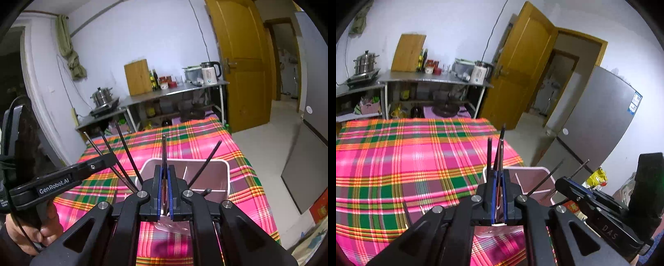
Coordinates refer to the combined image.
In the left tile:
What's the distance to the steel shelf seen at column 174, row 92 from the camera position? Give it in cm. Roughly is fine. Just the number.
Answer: 119
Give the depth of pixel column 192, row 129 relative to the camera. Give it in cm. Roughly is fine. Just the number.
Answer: 56
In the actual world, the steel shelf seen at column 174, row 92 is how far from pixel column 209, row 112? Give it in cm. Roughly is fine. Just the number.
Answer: 53
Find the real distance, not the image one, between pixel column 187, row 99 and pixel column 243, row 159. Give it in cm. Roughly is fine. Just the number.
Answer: 135
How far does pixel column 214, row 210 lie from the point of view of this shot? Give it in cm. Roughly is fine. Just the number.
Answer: 7
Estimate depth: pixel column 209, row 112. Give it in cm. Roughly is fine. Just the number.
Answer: 143
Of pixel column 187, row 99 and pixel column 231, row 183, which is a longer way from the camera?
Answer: pixel column 187, row 99
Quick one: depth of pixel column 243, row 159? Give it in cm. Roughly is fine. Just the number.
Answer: 32
